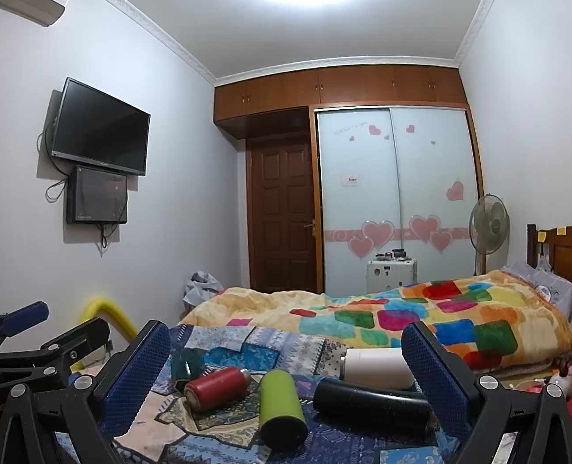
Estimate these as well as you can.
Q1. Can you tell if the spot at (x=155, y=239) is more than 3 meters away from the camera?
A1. Nope.

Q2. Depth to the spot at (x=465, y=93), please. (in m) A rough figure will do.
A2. 2.0

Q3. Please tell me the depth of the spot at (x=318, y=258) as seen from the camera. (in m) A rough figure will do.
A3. 2.4

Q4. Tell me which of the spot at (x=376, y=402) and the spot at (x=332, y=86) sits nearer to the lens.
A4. spot at (x=376, y=402)

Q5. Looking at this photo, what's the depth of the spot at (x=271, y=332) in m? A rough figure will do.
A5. 0.8

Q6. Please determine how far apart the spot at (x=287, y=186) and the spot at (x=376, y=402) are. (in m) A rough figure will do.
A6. 2.9

